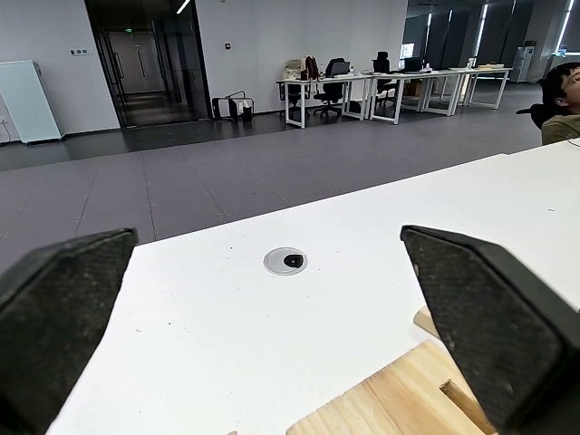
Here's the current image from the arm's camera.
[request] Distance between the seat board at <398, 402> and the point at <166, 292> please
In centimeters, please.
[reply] 27.4 cm
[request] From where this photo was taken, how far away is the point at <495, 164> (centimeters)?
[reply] 76.3 cm
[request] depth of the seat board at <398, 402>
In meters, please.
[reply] 0.193 m
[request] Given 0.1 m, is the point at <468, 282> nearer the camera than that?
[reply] yes
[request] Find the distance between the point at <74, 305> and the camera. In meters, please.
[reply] 0.067 m
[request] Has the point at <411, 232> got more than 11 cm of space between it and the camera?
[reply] no
